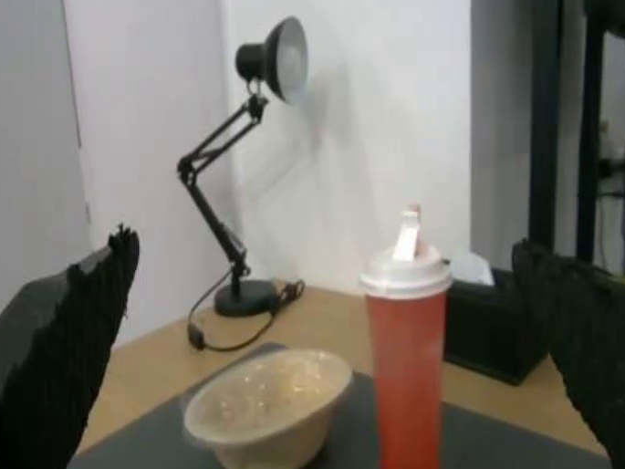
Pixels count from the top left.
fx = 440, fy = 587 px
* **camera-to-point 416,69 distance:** 88.7 cm
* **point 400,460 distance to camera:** 45.0 cm
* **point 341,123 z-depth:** 101.6 cm
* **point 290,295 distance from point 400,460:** 58.9 cm
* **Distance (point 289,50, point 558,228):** 76.4 cm
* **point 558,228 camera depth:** 114.6 cm
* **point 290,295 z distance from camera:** 101.8 cm
